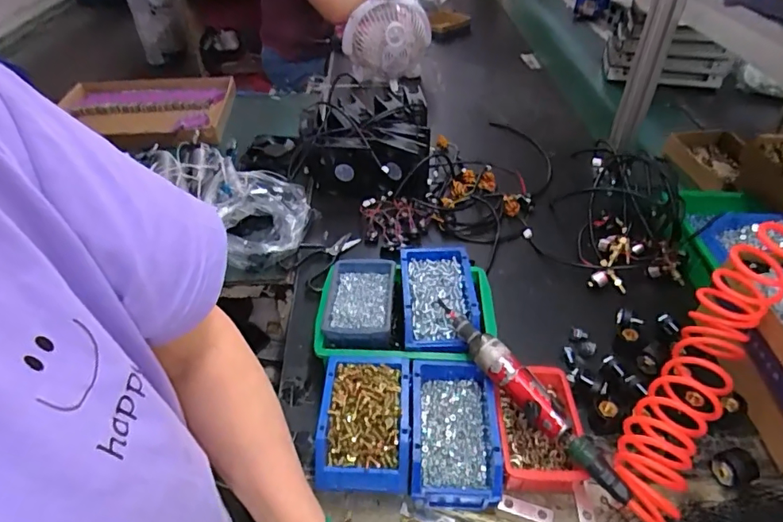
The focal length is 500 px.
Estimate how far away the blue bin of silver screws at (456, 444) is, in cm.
60.1
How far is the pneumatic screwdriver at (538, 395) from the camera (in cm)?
59.4
